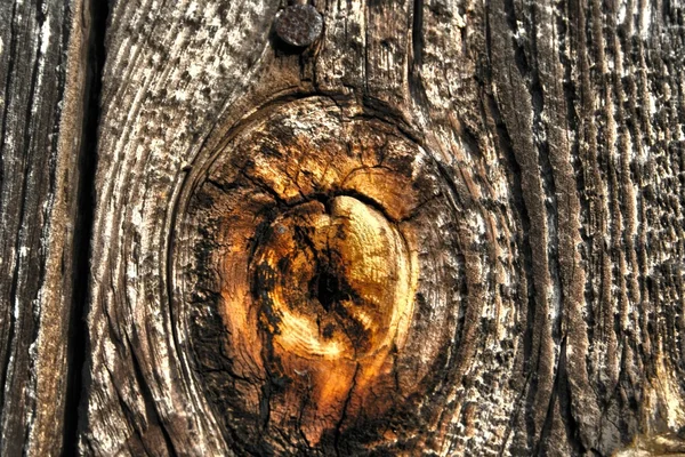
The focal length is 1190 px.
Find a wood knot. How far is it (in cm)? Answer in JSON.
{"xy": [315, 279], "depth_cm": 22.4}
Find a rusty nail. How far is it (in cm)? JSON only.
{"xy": [299, 25], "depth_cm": 22.4}
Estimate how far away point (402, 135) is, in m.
0.223
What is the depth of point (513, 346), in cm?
22.3
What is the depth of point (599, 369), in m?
0.223
